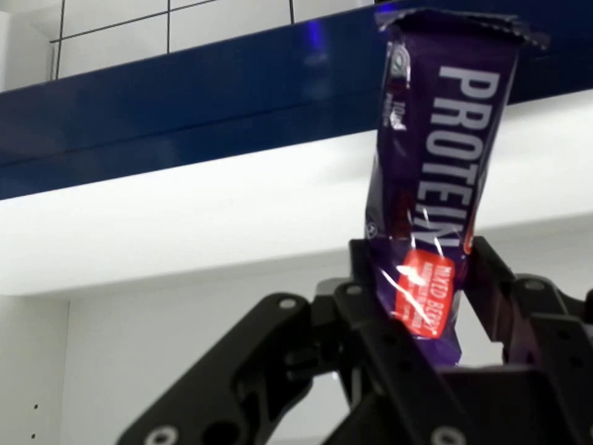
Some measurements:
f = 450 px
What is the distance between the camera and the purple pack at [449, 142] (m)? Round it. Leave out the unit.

0.13

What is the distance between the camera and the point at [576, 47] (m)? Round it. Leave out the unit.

0.19

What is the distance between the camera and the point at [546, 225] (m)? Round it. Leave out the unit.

0.41

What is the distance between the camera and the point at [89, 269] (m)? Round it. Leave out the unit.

0.45

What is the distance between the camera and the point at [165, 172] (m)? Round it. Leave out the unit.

0.25

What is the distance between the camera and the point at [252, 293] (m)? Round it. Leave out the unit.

0.54

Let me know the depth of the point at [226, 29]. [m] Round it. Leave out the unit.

0.70

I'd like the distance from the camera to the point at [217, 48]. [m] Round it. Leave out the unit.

0.25

